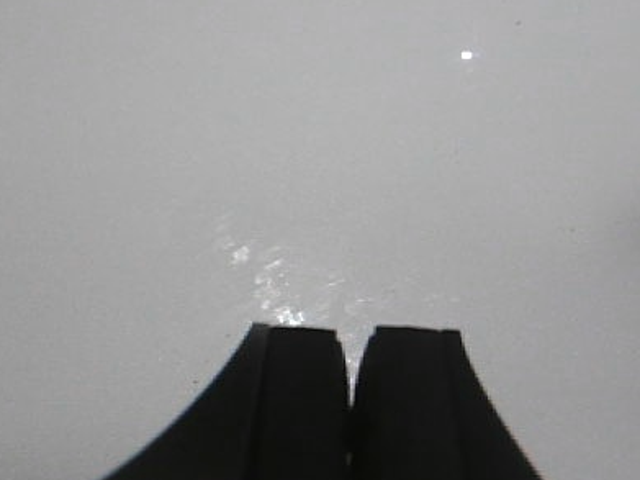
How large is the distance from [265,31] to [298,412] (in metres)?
0.53

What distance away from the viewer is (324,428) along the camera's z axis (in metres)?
0.09

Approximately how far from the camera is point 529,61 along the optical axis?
549 millimetres

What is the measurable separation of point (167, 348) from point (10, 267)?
0.11 m

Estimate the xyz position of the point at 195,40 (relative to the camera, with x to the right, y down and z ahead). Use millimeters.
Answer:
(-93, -149, 598)

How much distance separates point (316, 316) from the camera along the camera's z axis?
1.391 feet

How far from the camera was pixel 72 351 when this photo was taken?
42.3 centimetres

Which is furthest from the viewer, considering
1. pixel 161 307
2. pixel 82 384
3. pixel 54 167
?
pixel 54 167

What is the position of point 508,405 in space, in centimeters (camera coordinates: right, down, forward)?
(8.9, 7.8, 38.1)

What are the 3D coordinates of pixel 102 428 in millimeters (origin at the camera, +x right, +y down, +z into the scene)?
(-103, 89, 393)

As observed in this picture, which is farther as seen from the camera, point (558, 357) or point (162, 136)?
point (162, 136)

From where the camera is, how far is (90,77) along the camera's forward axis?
57.6cm

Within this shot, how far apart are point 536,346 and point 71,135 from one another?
32.9 cm

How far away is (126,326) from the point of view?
43.1 centimetres

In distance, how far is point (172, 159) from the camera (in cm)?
51.3

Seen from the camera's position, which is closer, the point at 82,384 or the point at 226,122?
the point at 82,384

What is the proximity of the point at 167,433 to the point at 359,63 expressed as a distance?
501mm

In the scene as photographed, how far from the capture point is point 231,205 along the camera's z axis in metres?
0.48

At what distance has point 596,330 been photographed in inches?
15.86

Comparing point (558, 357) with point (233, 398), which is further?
point (558, 357)

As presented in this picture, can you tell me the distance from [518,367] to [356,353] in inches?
3.17

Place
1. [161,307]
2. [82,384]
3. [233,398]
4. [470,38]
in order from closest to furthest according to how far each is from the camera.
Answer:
[233,398] → [82,384] → [161,307] → [470,38]
